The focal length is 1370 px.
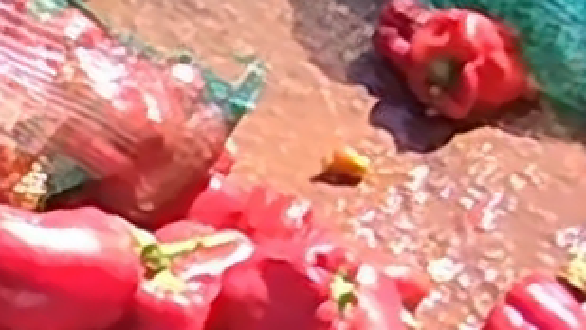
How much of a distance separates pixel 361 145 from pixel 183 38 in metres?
0.228

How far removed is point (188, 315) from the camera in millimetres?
818

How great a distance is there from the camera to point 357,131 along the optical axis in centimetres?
119.5

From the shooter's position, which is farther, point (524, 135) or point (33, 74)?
point (524, 135)

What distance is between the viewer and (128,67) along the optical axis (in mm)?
937

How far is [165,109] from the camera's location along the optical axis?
94.6 cm

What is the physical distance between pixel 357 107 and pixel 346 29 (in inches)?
4.35

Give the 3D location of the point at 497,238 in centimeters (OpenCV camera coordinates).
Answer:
(16.6, 5.9, 111.5)

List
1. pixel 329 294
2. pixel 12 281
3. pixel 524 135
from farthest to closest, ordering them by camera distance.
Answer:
pixel 524 135 > pixel 329 294 > pixel 12 281

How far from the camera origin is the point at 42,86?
852 mm

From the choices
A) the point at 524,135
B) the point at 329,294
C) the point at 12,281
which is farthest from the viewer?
the point at 524,135

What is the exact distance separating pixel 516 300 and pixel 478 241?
0.150 metres

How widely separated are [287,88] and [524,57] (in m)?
0.214

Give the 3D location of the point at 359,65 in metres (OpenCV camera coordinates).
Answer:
(0.061, -0.091, 1.256)

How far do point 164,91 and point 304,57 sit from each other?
343 mm

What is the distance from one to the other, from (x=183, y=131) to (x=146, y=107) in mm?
51

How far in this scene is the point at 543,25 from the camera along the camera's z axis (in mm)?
1221

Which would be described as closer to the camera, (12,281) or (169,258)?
(12,281)

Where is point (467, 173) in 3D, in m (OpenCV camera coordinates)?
(0.148, 0.007, 1.169)

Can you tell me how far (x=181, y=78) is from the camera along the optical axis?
980mm

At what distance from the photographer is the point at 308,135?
1194 mm

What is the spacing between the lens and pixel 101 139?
882 mm
